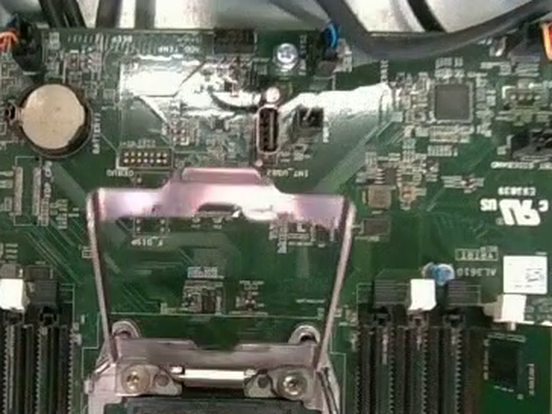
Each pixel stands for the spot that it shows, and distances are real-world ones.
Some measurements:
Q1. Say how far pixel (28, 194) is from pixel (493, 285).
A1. It's about 145 mm.

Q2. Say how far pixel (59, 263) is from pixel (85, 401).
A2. It's about 43 mm.

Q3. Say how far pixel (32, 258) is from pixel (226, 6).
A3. It's about 105 mm.

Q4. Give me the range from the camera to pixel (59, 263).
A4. 178 mm, roughly.

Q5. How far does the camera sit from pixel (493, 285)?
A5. Its depth is about 190 mm.

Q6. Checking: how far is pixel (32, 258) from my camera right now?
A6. Roughly 178 mm from the viewpoint.

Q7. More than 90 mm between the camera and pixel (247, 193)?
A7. yes

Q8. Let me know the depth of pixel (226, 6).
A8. Around 209 mm.

